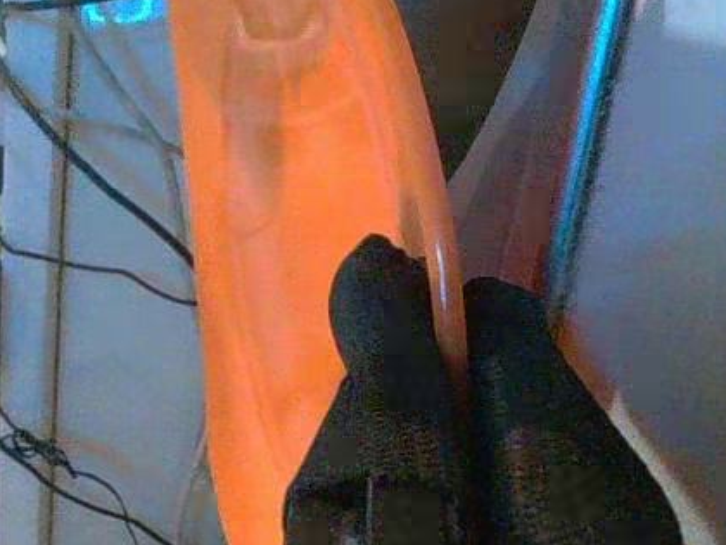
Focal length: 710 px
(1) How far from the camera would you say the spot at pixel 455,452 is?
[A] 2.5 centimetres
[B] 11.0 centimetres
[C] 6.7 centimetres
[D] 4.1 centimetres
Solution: [C] 6.7 centimetres
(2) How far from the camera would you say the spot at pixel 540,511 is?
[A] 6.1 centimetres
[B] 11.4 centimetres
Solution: [A] 6.1 centimetres
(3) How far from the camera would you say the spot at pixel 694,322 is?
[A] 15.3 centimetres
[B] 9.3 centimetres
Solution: [B] 9.3 centimetres
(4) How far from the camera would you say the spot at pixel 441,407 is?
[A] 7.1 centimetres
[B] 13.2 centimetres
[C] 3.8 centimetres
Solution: [A] 7.1 centimetres
